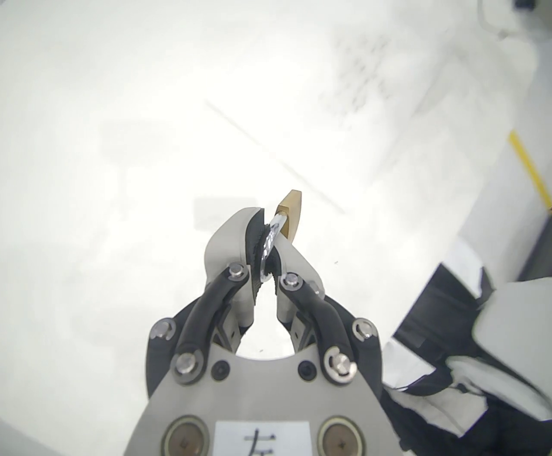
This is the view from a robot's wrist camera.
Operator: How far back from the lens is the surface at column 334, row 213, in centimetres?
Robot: 24.9 cm
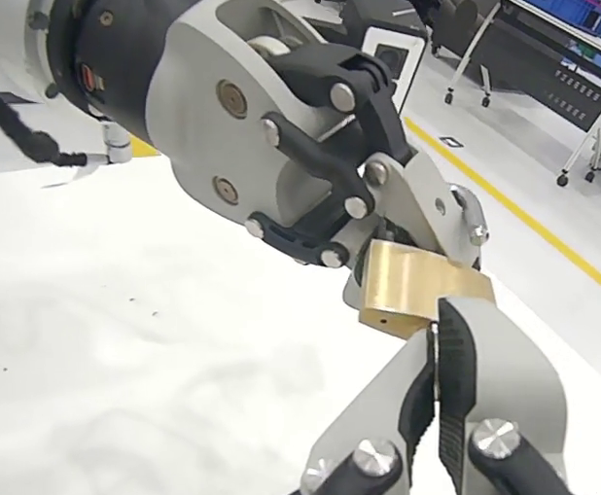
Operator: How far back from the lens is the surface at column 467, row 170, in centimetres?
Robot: 269.7 cm
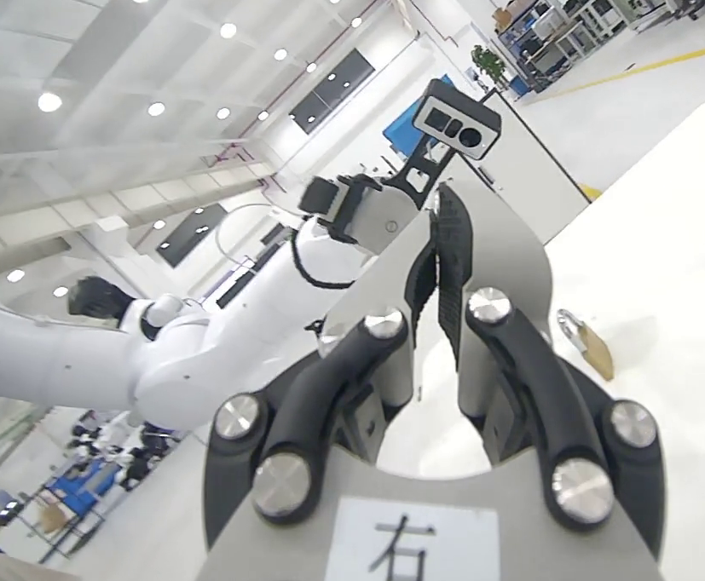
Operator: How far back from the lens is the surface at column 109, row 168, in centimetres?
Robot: 563.2 cm
